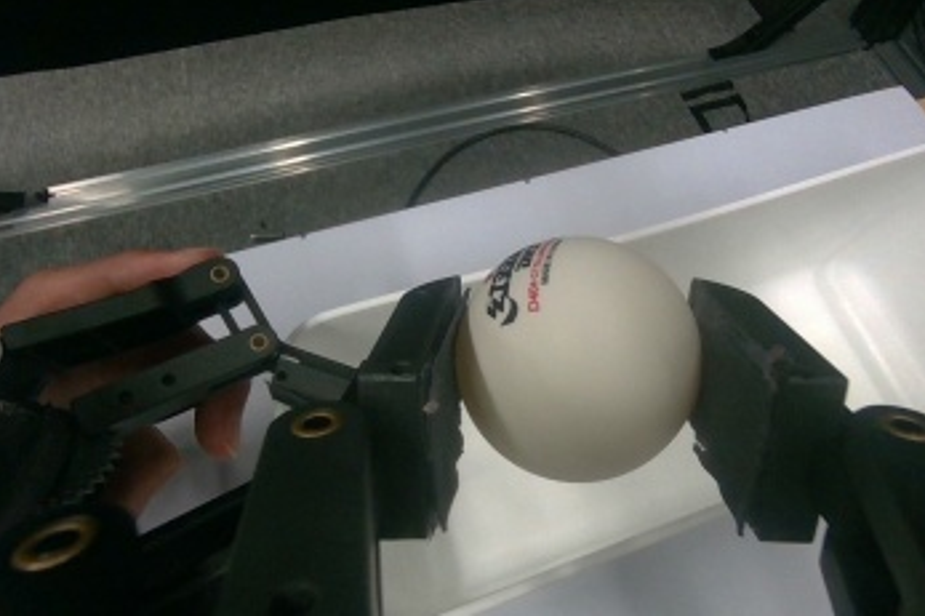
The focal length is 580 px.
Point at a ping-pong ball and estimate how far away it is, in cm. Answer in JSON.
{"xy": [577, 345], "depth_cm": 8.2}
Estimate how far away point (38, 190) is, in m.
1.153
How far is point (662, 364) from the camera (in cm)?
8.5
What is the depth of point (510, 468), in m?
0.259
